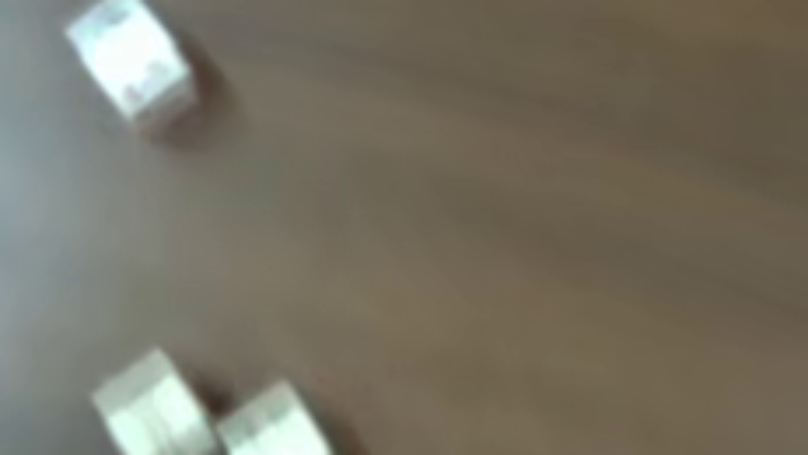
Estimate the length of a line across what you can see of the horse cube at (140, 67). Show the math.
Real size ≈ 4.7 cm
Endpoints: (93, 8), (176, 112)
Apparent size = √((176 − 93)² + (112 − 8)²) = 133 px
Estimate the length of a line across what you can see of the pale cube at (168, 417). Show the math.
Real size ≈ 3.3 cm
Endpoints: (119, 450), (197, 398)
Apparent size = √((197 − 119)² + (450 − 398)²) = 94 px
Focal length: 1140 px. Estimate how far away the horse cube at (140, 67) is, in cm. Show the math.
Distance = focal length × real size ÷ apparent size = 1140 × 4.7 ÷ 133 = 40.3 cm
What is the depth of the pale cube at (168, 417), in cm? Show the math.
Distance = focal length × real size ÷ apparent size = 1140 × 3.3 ÷ 94 = 40.0 cm
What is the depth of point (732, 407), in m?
0.415
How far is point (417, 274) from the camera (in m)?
0.424
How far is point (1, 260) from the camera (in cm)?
43.1
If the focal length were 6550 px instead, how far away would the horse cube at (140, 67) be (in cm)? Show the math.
Distance = focal length × real size ÷ apparent size = 6550 × 4.7 ÷ 133 = 231.5 cm
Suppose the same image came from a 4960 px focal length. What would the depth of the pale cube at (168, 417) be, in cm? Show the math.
Distance = focal length × real size ÷ apparent size = 4960 × 3.3 ÷ 94 = 174.1 cm
